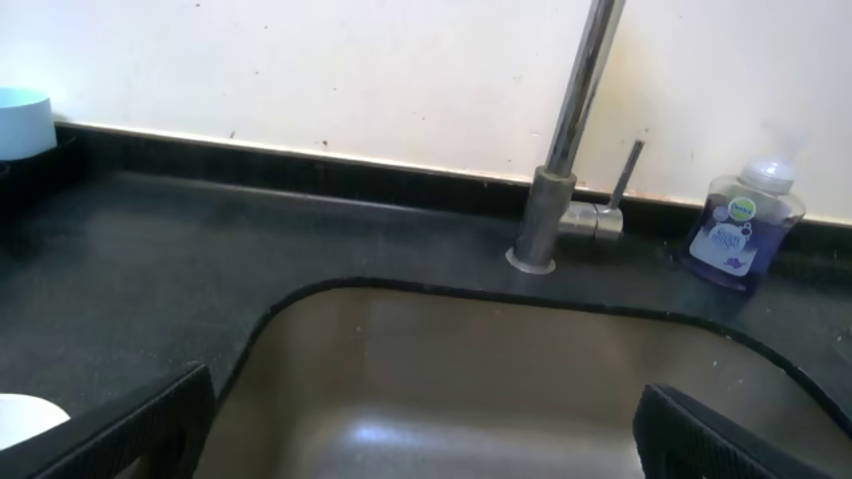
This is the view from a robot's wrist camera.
Is the faucet found on the right side of the jaws from the camera's view?
Yes
Are the gripper fingertips closer than 900 mm to the soap bottle?
Yes
Along the approach direction, how far is the faucet past the fingertips?
About 274 mm
